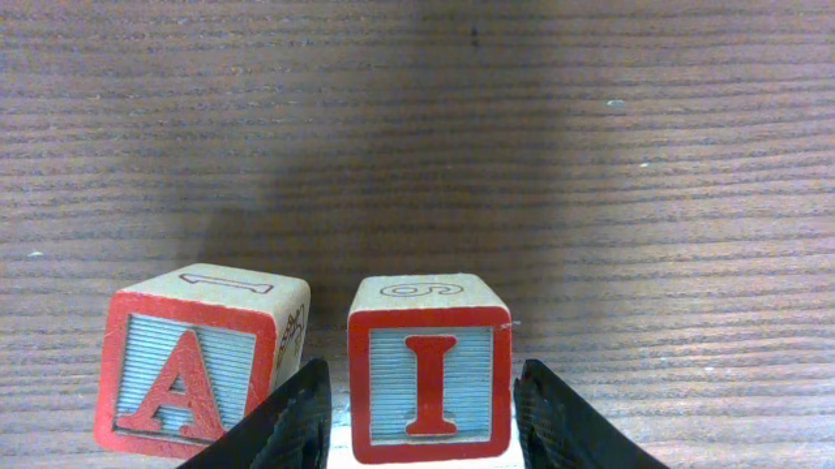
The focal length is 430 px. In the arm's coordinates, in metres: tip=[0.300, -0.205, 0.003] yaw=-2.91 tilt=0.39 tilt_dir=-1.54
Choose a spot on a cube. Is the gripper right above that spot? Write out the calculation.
Cube: at (427, 319)
Going straight down, the gripper lands at: (416, 384)
Error right in the picture ≈ -0.001 m
Error up in the picture ≈ 0.020 m
Picture right, in the arm's axes = (cos(yaw), sin(yaw)) = (cos(-2.91), sin(-2.91)) = (-0.973, -0.230)
Picture up, in the arm's axes = (-sin(yaw), cos(yaw)) = (0.230, -0.973)
Move = error right × picture right + error up × picture up = -0.001 × (-0.973, -0.230) + 0.020 × (0.230, -0.973) = (0.006, -0.019) m
Goal = tip + move = (0.300, -0.205) + (0.006, -0.019) = (0.306, -0.224) m
Length of the move = √(0.006² + (-0.019)²) = 0.01992 m
Lined up (within 0.02 m)? 0.01992 < 0.02, so yes
